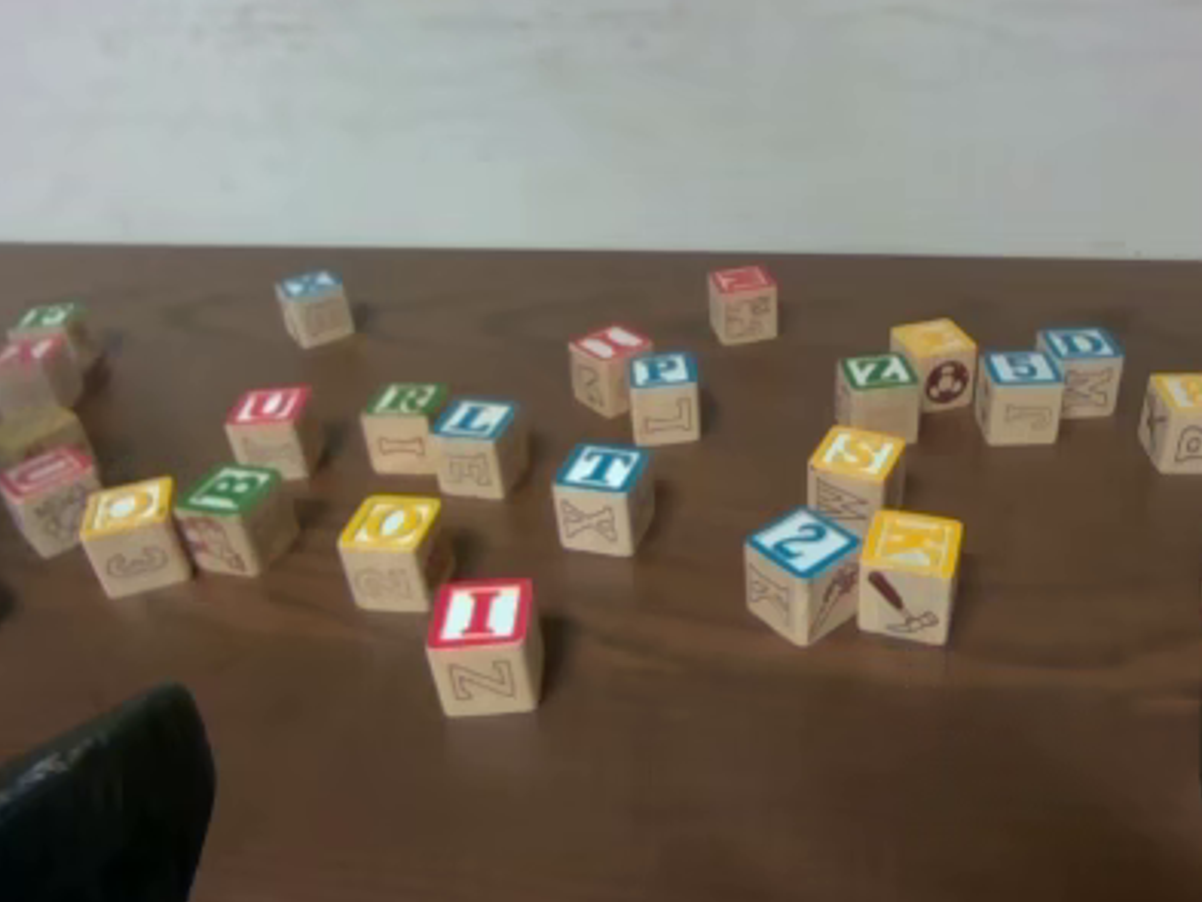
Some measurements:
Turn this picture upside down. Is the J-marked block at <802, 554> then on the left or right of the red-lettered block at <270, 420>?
Left
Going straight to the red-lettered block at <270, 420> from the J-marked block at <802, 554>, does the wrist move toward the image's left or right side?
Left
